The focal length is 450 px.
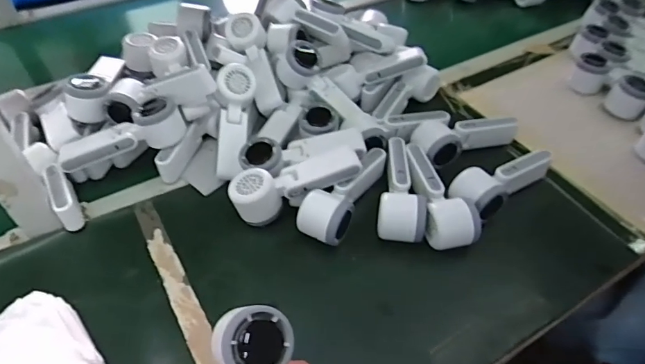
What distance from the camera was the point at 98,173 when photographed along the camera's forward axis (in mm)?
648

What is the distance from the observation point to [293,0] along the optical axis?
748mm

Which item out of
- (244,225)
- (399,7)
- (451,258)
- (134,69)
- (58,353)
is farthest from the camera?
(399,7)

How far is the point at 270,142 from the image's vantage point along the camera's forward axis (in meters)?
0.603

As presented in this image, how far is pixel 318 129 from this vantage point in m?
0.642

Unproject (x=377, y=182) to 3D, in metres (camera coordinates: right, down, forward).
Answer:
(0.077, 0.000, 0.626)

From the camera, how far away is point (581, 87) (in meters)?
0.792

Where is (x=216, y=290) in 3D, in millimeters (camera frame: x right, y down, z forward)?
(-123, 125, 518)

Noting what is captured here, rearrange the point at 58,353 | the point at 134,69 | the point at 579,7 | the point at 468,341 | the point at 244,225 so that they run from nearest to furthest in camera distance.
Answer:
the point at 58,353 < the point at 468,341 < the point at 244,225 < the point at 134,69 < the point at 579,7

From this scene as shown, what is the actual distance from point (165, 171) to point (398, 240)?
1.101 ft

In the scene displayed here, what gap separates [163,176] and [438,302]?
402 mm

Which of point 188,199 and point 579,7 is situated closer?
point 188,199

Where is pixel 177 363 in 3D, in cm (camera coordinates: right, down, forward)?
(-14.9, 18.7, 46.0)

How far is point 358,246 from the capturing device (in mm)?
569

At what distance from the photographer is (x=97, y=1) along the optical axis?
108.9 centimetres

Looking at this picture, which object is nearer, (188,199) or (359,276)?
(359,276)

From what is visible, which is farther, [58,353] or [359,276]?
[359,276]

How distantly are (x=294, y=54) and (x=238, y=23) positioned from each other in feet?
0.383

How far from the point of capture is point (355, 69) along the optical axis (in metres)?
0.733

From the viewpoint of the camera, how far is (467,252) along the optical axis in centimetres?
52.8

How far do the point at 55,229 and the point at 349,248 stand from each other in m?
0.368

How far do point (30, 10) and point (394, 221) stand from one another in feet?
3.277

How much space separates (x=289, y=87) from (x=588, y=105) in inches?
21.07
